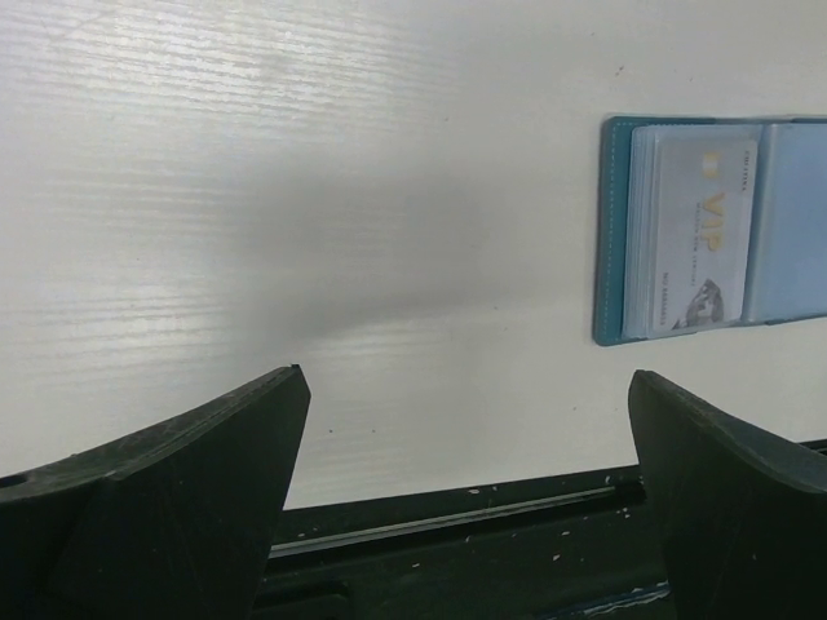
Would a photo of the thin silvery credit card at (706, 167) taken from the same distance as one of the card holder at (739, 213) show it larger? Return JSON.
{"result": "no"}
Which side of the photo is the thin silvery credit card at (706, 167) not on, left or right? Return JSON.
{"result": "left"}
If only a small patch of counter is free, is the thin silvery credit card at (706, 167) the worse one to put there rather than the card holder at (739, 213)? Return JSON.
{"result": "no"}
